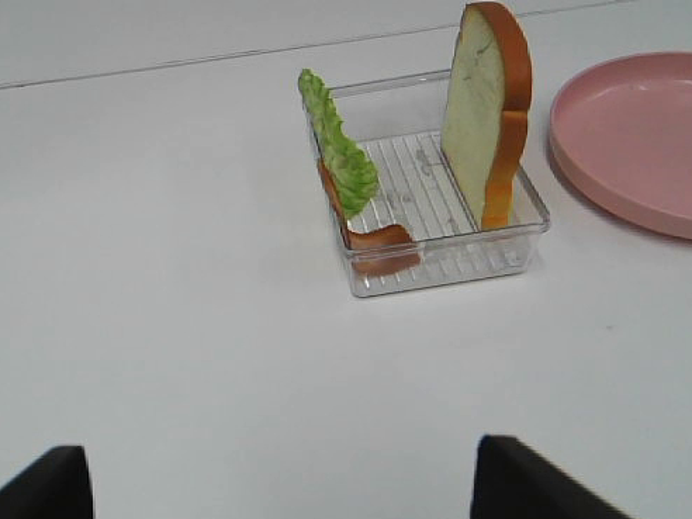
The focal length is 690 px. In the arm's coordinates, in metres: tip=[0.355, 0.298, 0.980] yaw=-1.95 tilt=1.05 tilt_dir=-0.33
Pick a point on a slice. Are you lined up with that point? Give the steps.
Slice: at (491, 85)
Where the gripper would land, going straight down: below the image
Error right in the image: about 0.126 m
Error up in the image: about 0.337 m
Image right, in the arm's axes = (cos(yaw), sin(yaw)) = (cos(-1.95), sin(-1.95)) = (-0.370, -0.929)
Image up, in the arm's axes = (-sin(yaw), cos(yaw)) = (0.929, -0.370)
Move = error right * image right + error up * image up = 0.126 * (-0.370, -0.929) + 0.337 * (0.929, -0.370) = (0.266, -0.242) m
New position = tip + move = (0.355, 0.298) + (0.266, -0.242) = (0.621, 0.056) m
Distance to move = sqrt(0.266^2 + (-0.242)^2) = 0.360 m
Lined up (within 0.02 m)? 0.360 >= 0.02, so no
